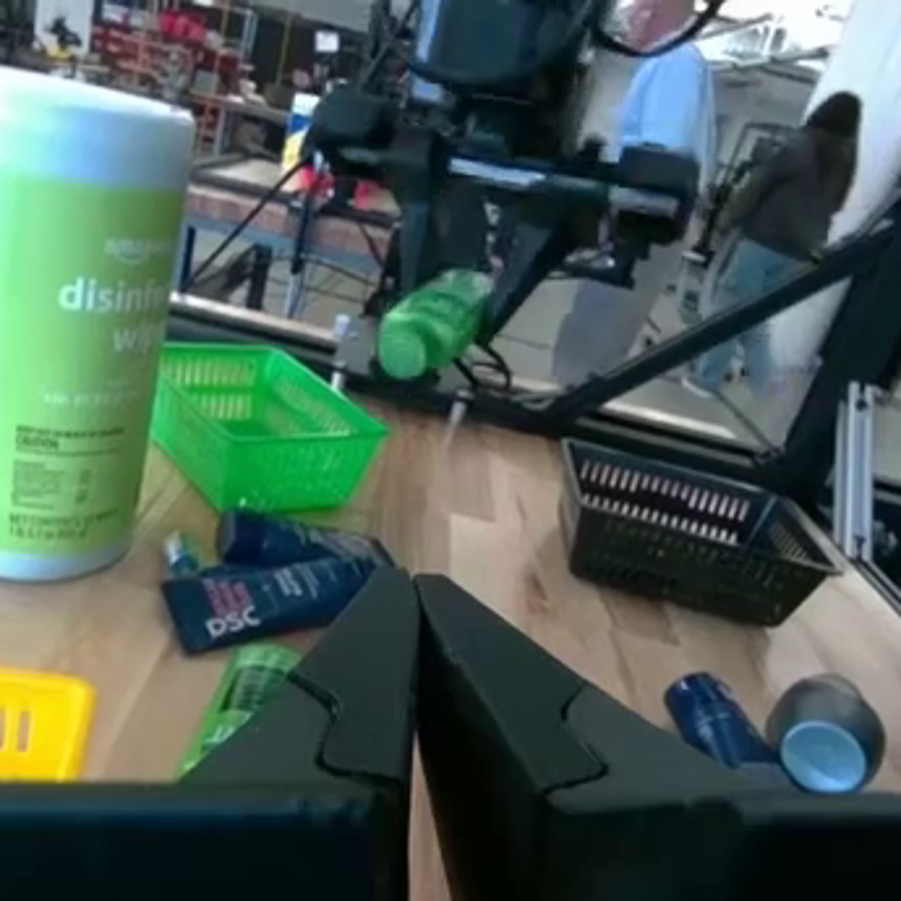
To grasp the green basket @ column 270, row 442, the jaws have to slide left.
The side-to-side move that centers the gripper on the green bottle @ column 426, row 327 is 3cm right.
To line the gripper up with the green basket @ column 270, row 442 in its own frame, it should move 5cm left and 9cm down.
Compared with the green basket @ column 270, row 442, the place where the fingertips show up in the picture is lower.
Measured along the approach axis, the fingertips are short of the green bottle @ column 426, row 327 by 27cm.
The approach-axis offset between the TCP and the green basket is 37cm.
